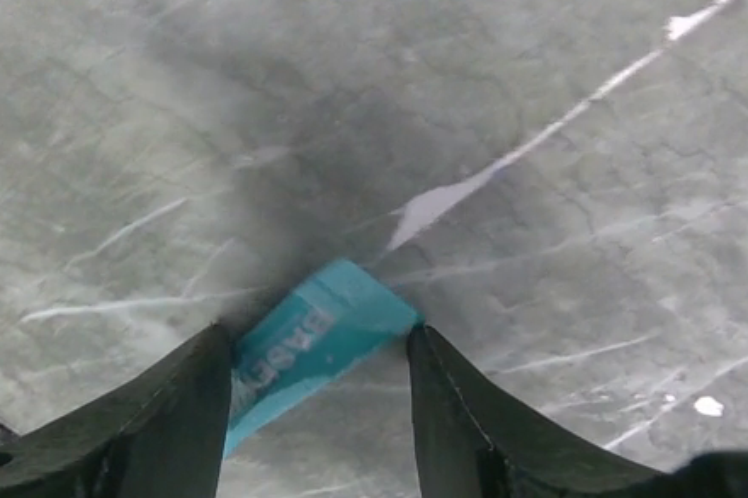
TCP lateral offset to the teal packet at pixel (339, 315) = 0.5 cm to the right
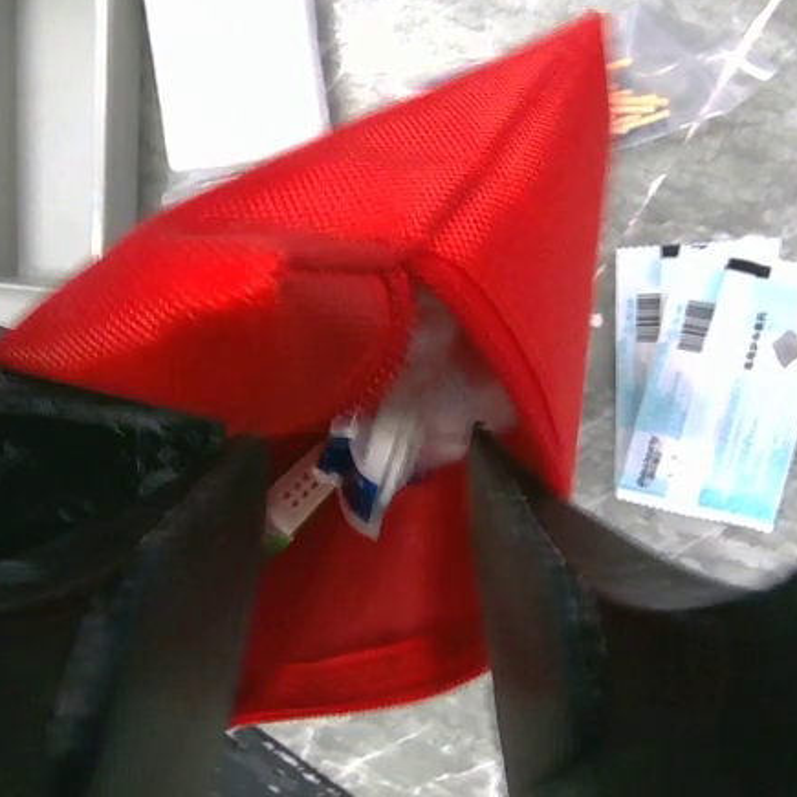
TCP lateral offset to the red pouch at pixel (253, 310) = 1.2 cm to the left
